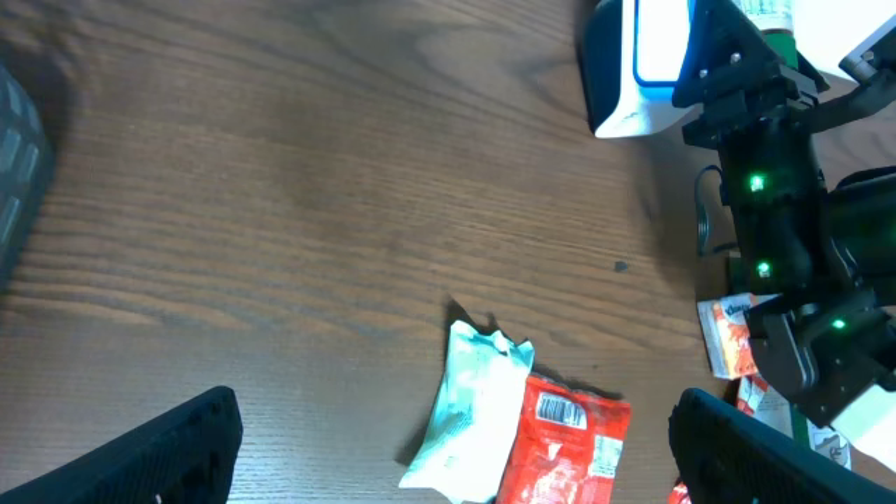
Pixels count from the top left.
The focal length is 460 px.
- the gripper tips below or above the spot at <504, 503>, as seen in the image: above
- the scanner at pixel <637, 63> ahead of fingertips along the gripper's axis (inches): 13
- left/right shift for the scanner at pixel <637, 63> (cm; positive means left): -16
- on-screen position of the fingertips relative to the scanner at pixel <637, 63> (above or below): below
